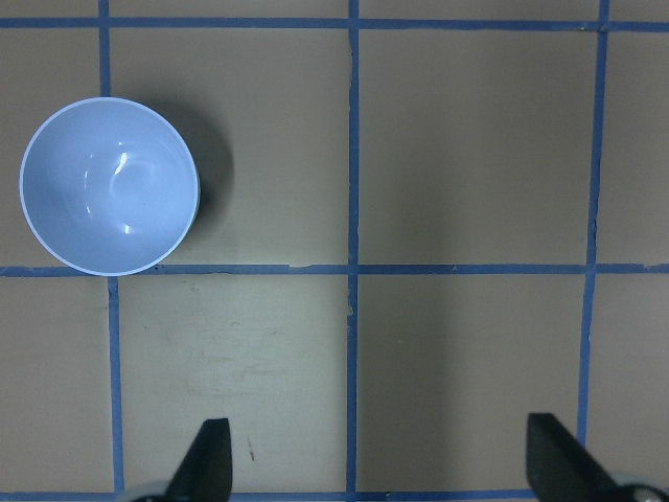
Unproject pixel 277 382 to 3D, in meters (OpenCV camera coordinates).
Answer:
(-0.063, 0.134, 0.492)

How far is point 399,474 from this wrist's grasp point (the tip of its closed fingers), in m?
0.387

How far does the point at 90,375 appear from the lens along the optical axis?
1.597ft

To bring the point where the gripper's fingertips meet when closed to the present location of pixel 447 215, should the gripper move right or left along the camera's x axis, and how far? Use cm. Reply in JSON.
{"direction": "right", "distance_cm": 9.6}

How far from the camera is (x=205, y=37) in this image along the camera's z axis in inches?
18.22

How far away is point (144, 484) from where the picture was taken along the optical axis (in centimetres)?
49.7

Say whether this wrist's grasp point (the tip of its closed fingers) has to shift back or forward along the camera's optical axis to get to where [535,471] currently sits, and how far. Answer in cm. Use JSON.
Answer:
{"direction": "back", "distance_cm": 2.2}

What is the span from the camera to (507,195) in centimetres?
48.1

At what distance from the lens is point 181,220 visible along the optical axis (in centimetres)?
46.1

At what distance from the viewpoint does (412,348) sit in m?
0.492

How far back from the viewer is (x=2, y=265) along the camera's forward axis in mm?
475

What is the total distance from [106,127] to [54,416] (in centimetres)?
29.6

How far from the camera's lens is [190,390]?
0.490 m

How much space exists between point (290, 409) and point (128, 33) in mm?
401

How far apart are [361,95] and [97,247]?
0.936 ft

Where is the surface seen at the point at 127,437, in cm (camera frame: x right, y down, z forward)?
(-21.7, 19.2, 49.3)

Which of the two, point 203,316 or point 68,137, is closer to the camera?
point 68,137

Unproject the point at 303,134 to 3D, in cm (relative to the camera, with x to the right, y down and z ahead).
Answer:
(-3.5, -11.3, 47.2)

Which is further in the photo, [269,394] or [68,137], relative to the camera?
[269,394]

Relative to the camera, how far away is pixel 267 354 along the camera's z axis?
48.9 centimetres

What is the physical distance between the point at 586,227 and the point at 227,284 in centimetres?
36.5

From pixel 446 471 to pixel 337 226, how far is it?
0.916 feet

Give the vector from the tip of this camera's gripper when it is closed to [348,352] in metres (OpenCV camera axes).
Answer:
(-0.002, 0.046, 0.330)

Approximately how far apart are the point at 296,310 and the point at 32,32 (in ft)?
1.203
